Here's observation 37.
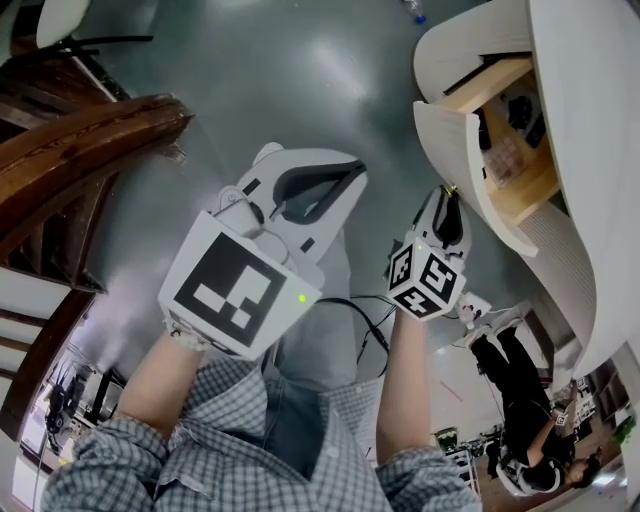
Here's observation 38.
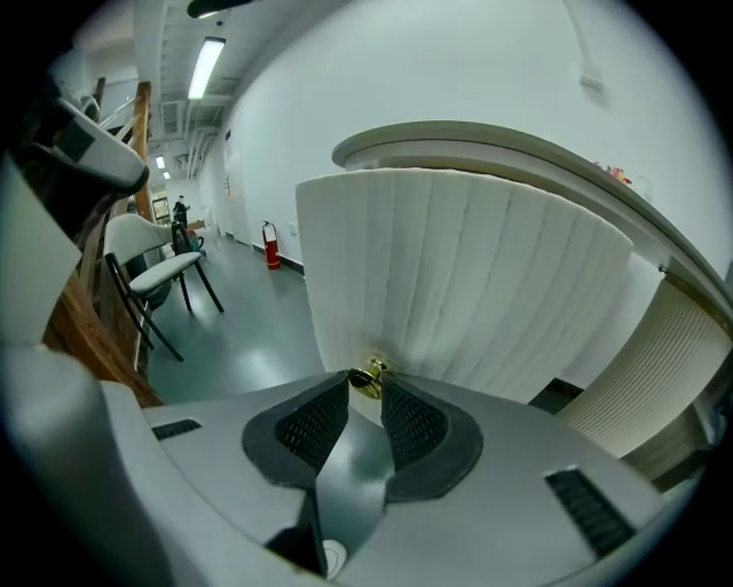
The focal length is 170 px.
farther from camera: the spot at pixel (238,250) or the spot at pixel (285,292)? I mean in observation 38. the spot at pixel (238,250)
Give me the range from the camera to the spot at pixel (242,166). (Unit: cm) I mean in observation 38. 174cm
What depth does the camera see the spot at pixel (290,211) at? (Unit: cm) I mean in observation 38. 137cm
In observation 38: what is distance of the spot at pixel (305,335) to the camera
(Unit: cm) 95cm
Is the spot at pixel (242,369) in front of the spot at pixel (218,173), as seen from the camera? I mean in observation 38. yes
